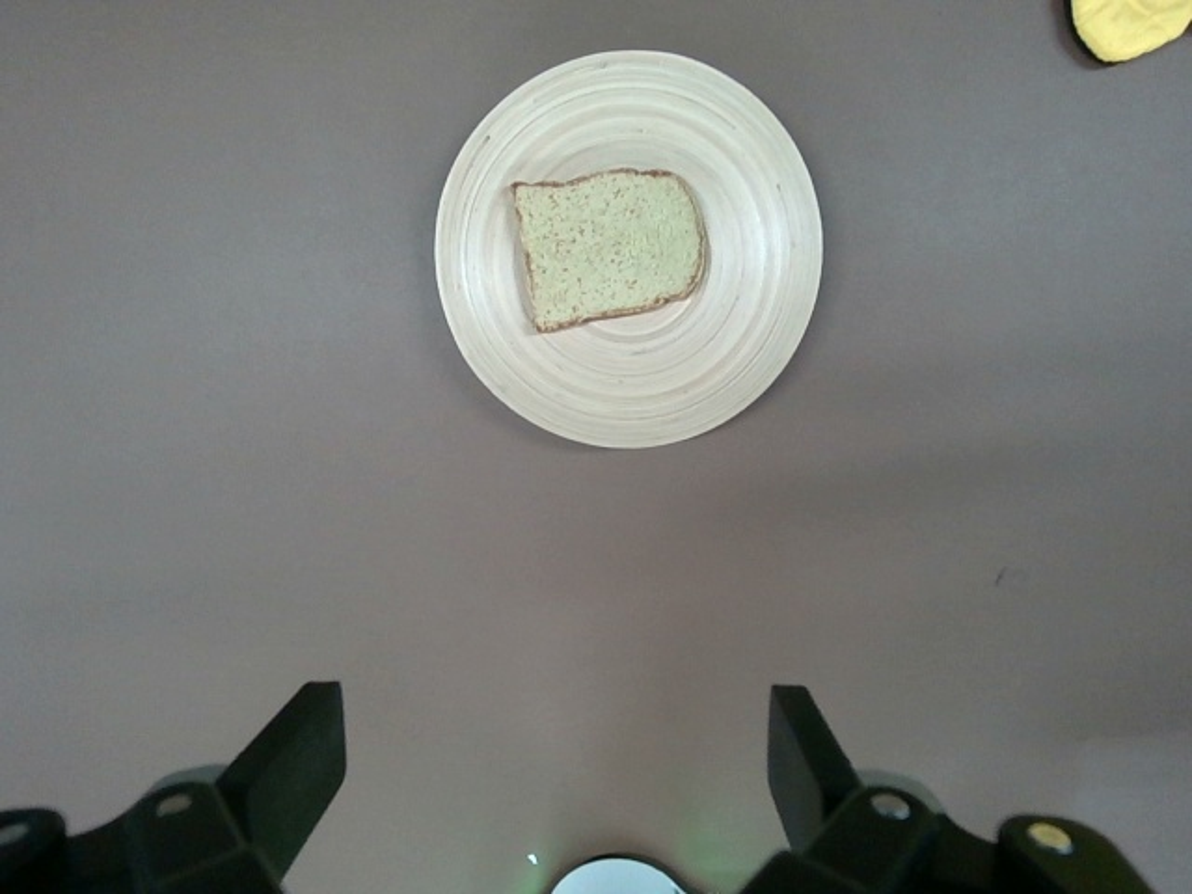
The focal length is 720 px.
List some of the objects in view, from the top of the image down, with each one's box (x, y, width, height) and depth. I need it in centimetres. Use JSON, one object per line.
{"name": "white round plate", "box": [436, 50, 387, 397], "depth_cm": 59.7}
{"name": "bread slice", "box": [512, 169, 196, 164], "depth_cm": 57.3}

